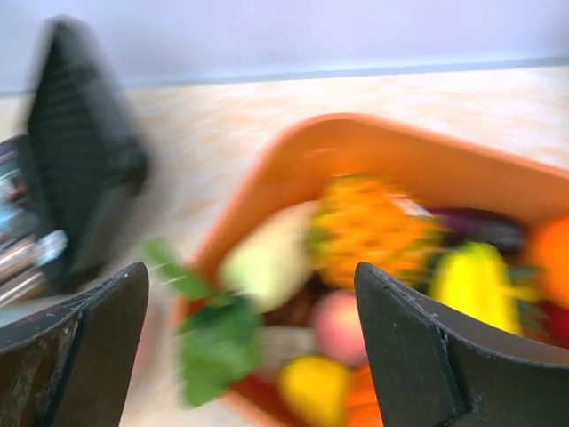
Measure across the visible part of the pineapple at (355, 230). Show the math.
Actual size ≈ 9.0 cm
Endpoints: (315, 214), (427, 261)
Size in pixels = √((427 - 315)² + (261 - 214)²) = 121 px
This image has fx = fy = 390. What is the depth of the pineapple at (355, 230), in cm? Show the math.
Distance = focal length · actual size / size in pixels = 390 · 9.0 / 121 = 29.0 cm
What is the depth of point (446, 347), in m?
0.079
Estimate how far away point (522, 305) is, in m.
0.288
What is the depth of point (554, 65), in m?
0.559
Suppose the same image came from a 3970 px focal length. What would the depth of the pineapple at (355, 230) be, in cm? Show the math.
Distance = focal length · actual size / size in pixels = 3970 · 9.0 / 121 = 295.3 cm
